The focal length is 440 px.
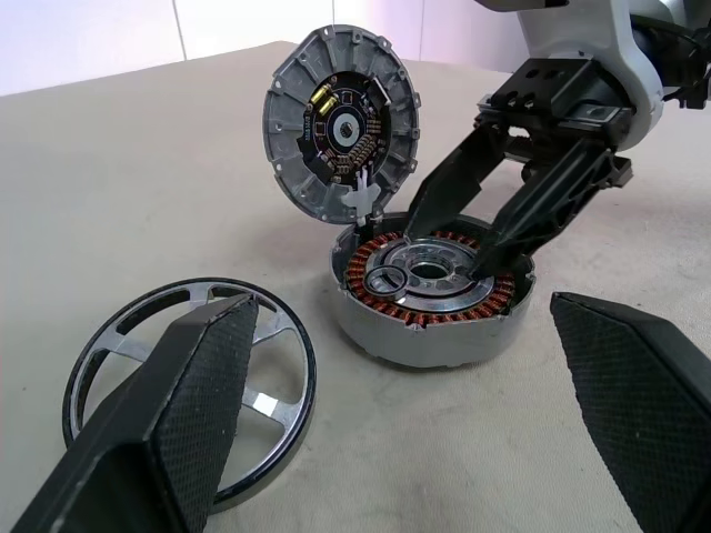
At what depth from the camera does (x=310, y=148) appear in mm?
191

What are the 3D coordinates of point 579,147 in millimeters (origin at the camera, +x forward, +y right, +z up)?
(172, 85, 47)

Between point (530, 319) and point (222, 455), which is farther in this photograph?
point (530, 319)

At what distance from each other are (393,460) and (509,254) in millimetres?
91

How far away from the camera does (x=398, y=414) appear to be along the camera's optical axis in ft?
0.531

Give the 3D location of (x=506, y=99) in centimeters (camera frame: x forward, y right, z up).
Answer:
(19.0, 6.3, 7.2)

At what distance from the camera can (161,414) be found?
0.059 meters

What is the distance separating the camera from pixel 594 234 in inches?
10.57

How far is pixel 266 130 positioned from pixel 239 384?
0.112m

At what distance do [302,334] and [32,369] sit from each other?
0.118 m

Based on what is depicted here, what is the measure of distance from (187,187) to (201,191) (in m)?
0.014

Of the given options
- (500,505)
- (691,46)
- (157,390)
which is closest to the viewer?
(157,390)

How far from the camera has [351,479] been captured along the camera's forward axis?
5.59 inches

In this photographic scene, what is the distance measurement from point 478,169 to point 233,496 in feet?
0.575

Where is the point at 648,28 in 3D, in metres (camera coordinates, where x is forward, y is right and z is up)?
(0.179, 0.117, 0.097)

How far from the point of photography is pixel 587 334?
0.289 ft

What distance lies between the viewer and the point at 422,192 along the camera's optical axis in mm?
211

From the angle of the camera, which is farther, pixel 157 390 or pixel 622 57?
pixel 622 57

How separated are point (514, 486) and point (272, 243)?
17.5cm

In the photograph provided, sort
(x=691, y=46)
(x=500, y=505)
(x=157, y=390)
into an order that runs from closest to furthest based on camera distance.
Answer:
(x=157, y=390) → (x=500, y=505) → (x=691, y=46)

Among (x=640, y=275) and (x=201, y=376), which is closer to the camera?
(x=201, y=376)

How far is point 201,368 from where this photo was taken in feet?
0.234

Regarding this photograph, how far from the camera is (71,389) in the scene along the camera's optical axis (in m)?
0.136
